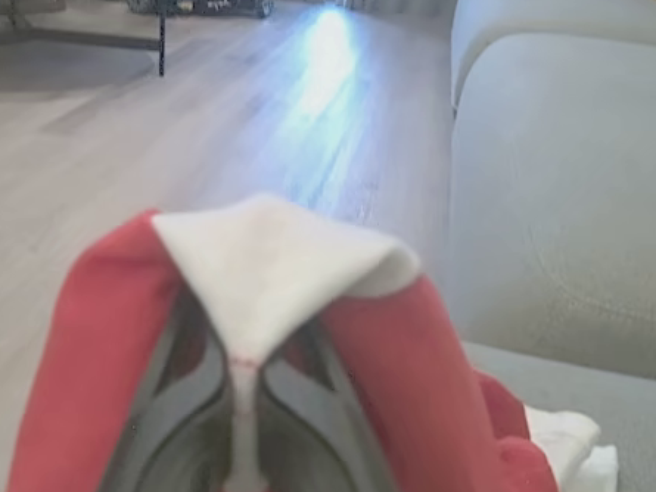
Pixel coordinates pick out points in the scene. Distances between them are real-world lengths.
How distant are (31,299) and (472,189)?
67.7 cm

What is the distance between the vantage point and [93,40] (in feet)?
7.524

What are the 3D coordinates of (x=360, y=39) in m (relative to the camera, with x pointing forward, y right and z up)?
(3.022, 0.132, 0.869)

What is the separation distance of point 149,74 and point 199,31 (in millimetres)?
706

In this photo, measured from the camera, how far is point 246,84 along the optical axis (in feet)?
7.383

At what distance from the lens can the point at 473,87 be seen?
1.398 meters

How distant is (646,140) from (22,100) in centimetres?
158.7

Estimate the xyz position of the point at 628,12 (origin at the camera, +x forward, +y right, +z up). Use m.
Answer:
(1.885, 0.753, 0.591)

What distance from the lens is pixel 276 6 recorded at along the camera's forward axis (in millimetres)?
3541

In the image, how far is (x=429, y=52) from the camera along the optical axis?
2944 millimetres

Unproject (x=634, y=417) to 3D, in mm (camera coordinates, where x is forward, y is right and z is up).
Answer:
(416, 166, -94)

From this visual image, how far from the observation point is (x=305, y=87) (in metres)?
2.297

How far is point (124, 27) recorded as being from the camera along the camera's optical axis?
2807mm

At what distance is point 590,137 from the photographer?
2.957 ft

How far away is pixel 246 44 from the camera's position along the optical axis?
272.8 cm

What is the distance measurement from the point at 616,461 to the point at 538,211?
15.63 inches
